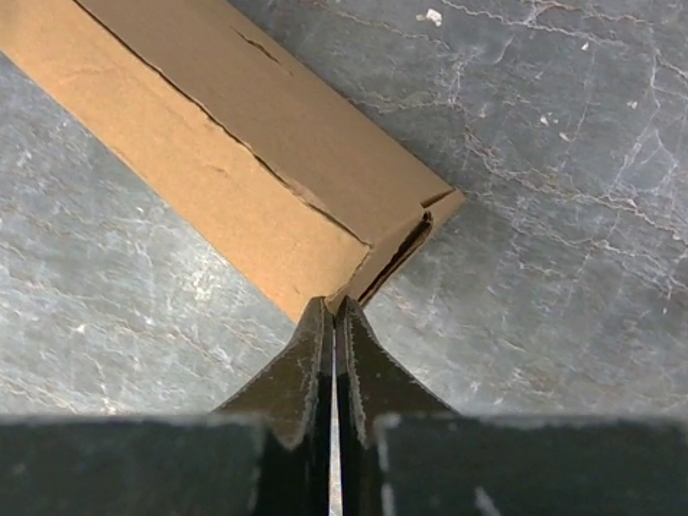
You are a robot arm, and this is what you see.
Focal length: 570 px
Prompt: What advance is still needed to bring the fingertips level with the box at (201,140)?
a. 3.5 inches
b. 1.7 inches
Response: b.

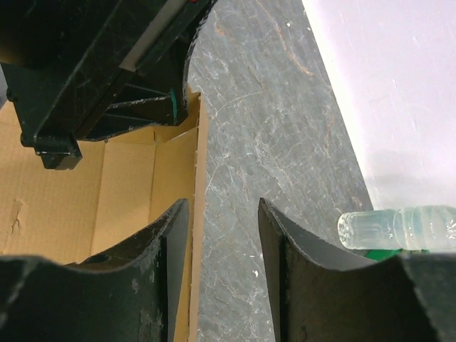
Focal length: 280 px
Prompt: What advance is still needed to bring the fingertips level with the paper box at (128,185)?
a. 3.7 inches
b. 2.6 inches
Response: a.

